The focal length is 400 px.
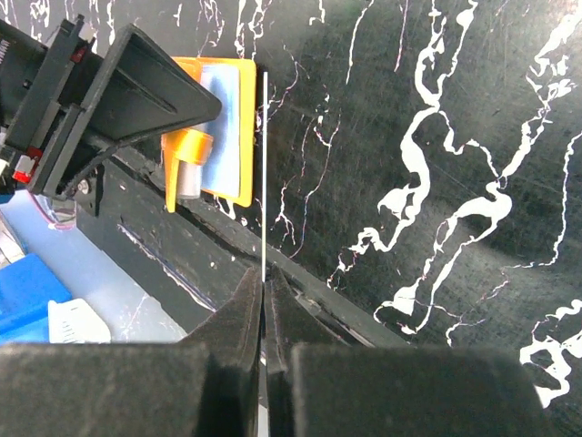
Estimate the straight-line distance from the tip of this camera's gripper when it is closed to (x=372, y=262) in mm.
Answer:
122

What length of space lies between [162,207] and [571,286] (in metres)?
0.327

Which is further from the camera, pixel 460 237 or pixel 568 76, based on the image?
pixel 460 237

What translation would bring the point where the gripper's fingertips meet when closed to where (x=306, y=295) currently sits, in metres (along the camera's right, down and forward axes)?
(0.022, 0.038, 0.153)

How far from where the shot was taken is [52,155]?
193mm

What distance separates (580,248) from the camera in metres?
0.186

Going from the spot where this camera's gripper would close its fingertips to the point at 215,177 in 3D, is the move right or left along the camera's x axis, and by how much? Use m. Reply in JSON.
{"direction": "left", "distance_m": 0.048}

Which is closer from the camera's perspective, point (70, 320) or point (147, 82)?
point (147, 82)

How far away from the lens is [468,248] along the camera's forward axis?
21.6 cm

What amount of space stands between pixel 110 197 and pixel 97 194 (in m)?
0.020

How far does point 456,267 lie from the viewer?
22.2 cm

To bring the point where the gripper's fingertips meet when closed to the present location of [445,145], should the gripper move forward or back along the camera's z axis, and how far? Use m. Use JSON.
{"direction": "forward", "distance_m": 0.062}

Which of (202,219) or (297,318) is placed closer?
(297,318)

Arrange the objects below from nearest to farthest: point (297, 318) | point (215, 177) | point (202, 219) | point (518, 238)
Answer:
point (297, 318) < point (518, 238) < point (215, 177) < point (202, 219)

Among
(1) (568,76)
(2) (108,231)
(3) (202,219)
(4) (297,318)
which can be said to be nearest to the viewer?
(4) (297,318)

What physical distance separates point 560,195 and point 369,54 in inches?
4.71

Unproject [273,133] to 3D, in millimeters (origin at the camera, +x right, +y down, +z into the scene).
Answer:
(-13, -59, 276)

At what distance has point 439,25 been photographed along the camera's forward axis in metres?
0.199

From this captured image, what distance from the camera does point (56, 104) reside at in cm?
20.7

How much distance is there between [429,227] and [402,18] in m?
0.112

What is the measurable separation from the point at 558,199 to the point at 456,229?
4.8cm

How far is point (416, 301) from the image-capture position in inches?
9.51

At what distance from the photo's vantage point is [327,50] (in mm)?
238

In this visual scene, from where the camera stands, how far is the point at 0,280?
0.556 metres

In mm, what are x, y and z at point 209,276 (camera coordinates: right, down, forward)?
(-76, 54, 364)

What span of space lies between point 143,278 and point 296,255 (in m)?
0.223

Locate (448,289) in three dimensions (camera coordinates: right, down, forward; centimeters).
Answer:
(8.9, 4.1, 22.8)
